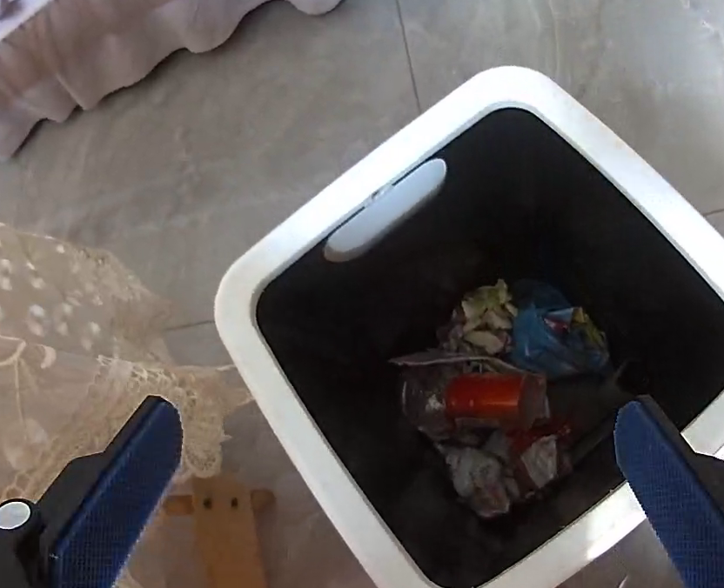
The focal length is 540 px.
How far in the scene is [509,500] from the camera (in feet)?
1.286

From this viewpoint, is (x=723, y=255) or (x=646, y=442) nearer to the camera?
(x=646, y=442)

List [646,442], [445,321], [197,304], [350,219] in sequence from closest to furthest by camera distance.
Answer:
[646,442] → [350,219] → [445,321] → [197,304]

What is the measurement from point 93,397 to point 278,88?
54.4 cm

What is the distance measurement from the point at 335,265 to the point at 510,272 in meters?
0.202

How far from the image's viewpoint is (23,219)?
30.95 inches

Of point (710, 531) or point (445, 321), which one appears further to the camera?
point (445, 321)

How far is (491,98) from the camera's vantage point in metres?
0.243

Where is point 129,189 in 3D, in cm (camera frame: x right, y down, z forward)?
(-33.4, -14.5, 70.6)

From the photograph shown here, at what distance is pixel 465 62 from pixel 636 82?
20.4cm

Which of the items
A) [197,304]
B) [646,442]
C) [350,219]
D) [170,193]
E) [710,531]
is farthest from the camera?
[170,193]

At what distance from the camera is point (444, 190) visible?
11.50 inches

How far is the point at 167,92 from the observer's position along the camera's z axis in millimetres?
739

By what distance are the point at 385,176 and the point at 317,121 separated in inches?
16.14

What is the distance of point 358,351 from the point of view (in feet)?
1.266

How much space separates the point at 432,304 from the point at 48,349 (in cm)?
28.3

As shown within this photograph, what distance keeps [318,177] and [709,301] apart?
1.564ft

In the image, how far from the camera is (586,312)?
399 millimetres

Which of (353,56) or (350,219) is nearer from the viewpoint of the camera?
(350,219)

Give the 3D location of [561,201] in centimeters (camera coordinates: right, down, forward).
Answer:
(11.6, -5.3, 29.3)

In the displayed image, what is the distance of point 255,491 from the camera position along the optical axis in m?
0.497

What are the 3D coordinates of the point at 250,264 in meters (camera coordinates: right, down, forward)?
(-0.055, -0.014, 0.258)

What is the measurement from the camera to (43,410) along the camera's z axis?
0.196 metres
